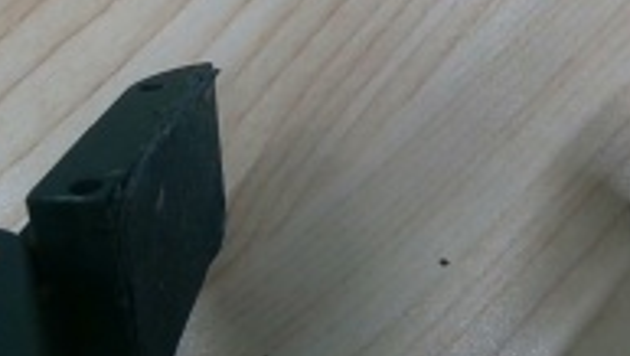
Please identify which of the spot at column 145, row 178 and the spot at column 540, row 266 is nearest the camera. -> The spot at column 145, row 178
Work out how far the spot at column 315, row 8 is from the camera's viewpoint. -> 11.9 cm
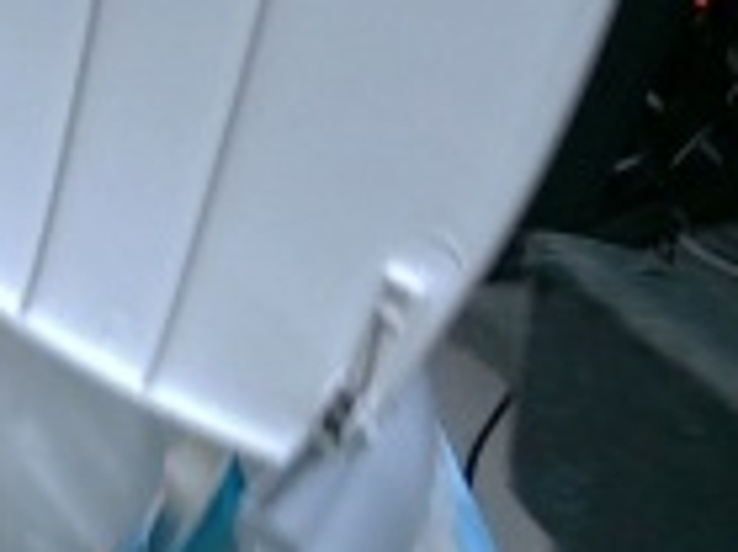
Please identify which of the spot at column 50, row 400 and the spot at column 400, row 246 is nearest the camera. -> The spot at column 400, row 246
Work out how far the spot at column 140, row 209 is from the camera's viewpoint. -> 21.3 cm
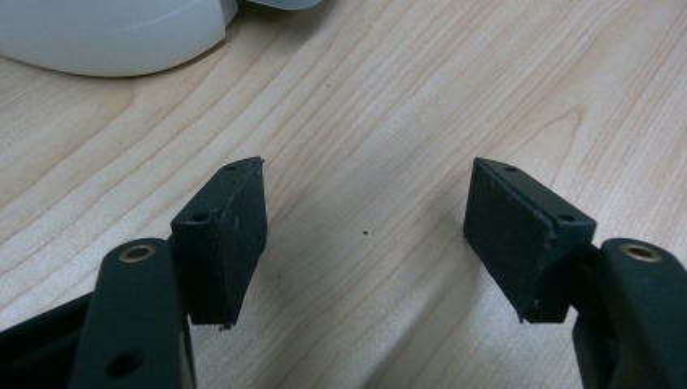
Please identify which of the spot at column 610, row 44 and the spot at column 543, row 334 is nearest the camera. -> The spot at column 543, row 334
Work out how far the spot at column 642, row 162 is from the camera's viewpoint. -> 11.7 cm
